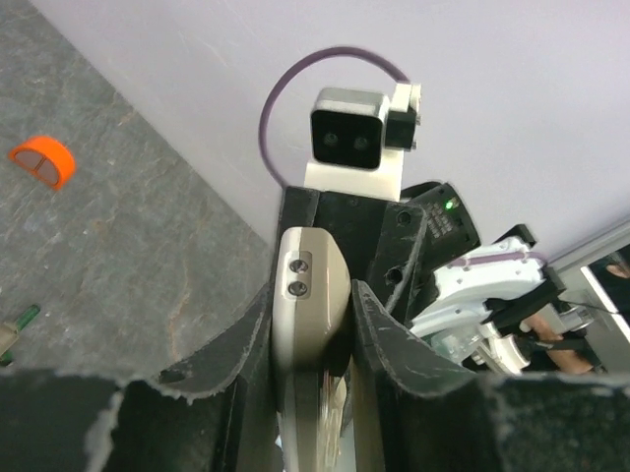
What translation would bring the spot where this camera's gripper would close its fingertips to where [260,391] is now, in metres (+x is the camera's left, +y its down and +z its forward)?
(0.011, 0.012, -0.064)

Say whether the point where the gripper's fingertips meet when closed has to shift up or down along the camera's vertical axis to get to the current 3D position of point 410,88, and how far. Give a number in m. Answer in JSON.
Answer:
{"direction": "up", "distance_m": 0.104}

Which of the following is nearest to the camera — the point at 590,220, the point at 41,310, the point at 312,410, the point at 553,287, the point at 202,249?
the point at 312,410

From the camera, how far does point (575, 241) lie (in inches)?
29.58

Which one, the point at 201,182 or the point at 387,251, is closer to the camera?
the point at 387,251

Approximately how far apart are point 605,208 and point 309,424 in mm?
786

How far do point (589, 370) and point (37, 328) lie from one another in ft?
4.202

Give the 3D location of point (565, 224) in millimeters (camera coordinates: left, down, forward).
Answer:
(-441, -20, 740)

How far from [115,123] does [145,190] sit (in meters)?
0.132

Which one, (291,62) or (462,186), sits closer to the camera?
(291,62)

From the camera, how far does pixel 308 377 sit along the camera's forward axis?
11.2cm

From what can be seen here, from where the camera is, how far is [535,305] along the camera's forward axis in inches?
19.90

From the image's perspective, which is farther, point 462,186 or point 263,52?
point 462,186

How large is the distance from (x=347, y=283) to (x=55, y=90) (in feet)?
2.186

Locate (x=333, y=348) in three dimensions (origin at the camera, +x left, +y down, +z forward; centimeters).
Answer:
(-0.5, 3.0, 11.5)

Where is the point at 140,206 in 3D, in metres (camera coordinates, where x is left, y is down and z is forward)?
(0.253, -0.043, 0.618)

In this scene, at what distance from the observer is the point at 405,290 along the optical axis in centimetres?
21.5

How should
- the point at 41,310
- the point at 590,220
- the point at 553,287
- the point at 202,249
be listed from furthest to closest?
the point at 590,220, the point at 202,249, the point at 553,287, the point at 41,310

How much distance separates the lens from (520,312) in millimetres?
519

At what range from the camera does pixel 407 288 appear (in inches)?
8.48

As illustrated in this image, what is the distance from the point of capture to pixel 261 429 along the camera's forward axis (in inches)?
3.44

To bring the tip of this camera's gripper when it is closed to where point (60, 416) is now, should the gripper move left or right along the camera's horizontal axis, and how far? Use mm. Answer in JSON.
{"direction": "left", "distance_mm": 19}

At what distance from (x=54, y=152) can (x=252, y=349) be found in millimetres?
528

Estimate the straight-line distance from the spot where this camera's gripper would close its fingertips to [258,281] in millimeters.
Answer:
586

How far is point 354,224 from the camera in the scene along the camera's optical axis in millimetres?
243

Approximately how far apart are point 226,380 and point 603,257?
928 mm

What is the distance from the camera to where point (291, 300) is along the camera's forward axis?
0.375ft
